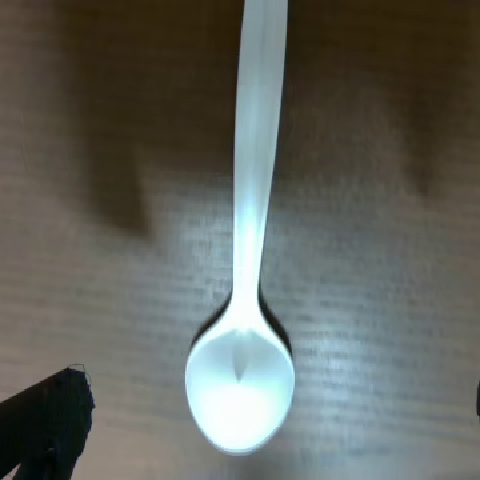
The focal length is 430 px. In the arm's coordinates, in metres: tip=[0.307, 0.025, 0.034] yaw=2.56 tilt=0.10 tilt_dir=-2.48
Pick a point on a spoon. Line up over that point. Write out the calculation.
Spoon: pixel (240, 371)
Going straight down, the gripper lands at: (273, 294)
Offset right in the image ~ -0.011 m
Offset up in the image ~ -0.025 m
Image right, in the arm's axes = (cos(yaw), sin(yaw)) = (cos(2.56), sin(2.56)) = (-0.836, 0.549)
Image up, in the arm's axes = (-sin(yaw), cos(yaw)) = (-0.549, -0.836)
Move = offset right * image right + offset up * image up = -0.011 * (-0.836, 0.549) + (-0.025) * (-0.549, -0.836) = (0.023, 0.015) m
Goal = tip + move = (0.307, 0.025) + (0.023, 0.015) = (0.330, 0.040) m
Length of the move = sqrt(0.023**2 + 0.015**2) = 0.027 m
Already lined up (within 0.02 m)? 0.027 >= 0.02, so no
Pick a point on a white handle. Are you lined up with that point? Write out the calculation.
White handle: pixel (258, 86)
Going straight down, the gripper lands at: (273, 294)
Offset right in the image ~ -0.004 m
Offset up in the image ~ 0.063 m
Image right, in the arm's axes = (cos(yaw), sin(yaw)) = (cos(2.56), sin(2.56)) = (-0.836, 0.549)
Image up, in the arm's axes = (-sin(yaw), cos(yaw)) = (-0.549, -0.836)
Move = offset right * image right + offset up * image up = -0.004 * (-0.836, 0.549) + 0.063 * (-0.549, -0.836) = (-0.031, -0.055) m
Goal = tip + move = (0.307, 0.025) + (-0.031, -0.055) = (0.276, -0.030) m
Length of the move = sqrt((-0.031)**2 + (-0.055)**2) = 0.063 m
Lined up (within 0.02 m)? 0.063 >= 0.02, so no
